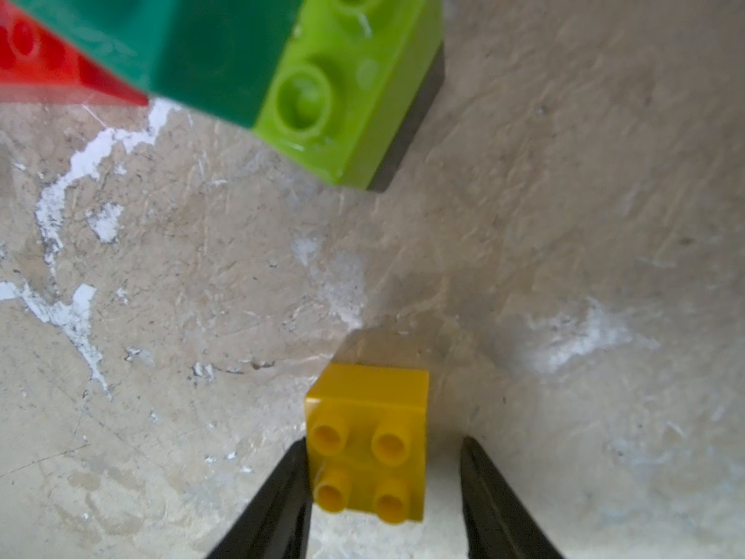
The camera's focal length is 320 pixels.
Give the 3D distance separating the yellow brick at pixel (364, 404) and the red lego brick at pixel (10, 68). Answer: approximately 5 in
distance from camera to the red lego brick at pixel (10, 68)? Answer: approximately 3 in
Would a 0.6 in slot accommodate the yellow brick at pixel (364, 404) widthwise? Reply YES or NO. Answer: NO
